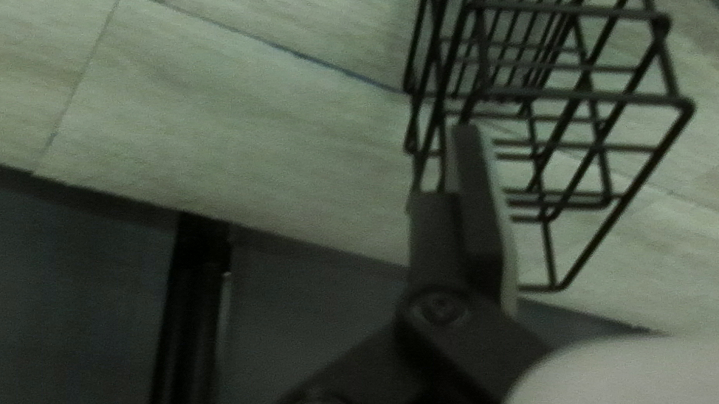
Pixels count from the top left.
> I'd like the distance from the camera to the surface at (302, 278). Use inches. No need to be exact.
22in
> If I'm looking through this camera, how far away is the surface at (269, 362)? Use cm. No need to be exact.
53cm
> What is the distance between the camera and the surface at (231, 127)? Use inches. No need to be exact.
15in
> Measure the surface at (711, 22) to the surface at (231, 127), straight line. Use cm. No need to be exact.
22cm
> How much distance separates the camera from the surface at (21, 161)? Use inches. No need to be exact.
17in
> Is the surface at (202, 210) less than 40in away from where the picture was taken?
Yes
